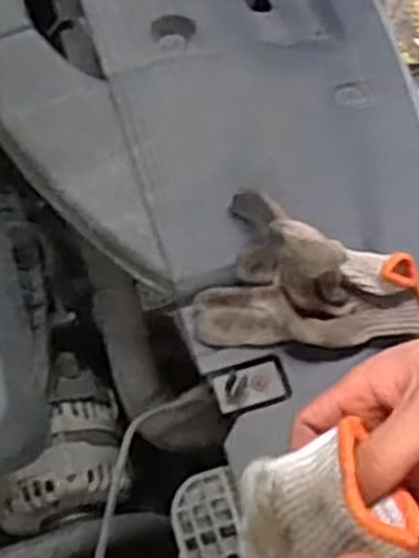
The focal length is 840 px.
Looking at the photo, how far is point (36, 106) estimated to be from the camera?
2.363 feet

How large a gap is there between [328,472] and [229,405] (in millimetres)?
223

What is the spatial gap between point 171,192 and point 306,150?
0.122 metres

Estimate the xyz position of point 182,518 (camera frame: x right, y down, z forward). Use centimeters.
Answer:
(-1.8, 16.0, 56.8)

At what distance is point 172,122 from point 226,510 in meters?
0.315

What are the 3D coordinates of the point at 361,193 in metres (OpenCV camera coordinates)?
(0.125, -0.071, 0.689)

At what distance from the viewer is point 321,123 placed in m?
0.717

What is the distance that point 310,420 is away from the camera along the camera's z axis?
0.412 m

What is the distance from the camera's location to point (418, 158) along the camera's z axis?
70.4cm

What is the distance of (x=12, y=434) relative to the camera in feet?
2.016

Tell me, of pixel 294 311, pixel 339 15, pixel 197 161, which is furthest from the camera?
pixel 339 15

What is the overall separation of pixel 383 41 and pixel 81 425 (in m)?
0.451

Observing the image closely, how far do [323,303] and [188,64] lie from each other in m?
0.263

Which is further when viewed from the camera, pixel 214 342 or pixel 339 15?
pixel 339 15

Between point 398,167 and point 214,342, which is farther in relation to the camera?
point 398,167

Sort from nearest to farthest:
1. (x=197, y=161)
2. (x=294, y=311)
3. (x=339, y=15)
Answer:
(x=294, y=311) < (x=197, y=161) < (x=339, y=15)

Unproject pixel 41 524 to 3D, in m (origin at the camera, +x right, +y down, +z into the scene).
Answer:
(-0.156, 0.230, 0.812)

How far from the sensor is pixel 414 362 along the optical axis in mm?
386

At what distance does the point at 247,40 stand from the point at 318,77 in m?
0.078

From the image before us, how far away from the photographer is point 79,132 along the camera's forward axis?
0.699 metres

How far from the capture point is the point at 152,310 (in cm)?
75.7

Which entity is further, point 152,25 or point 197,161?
point 152,25

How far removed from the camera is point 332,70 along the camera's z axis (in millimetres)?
736
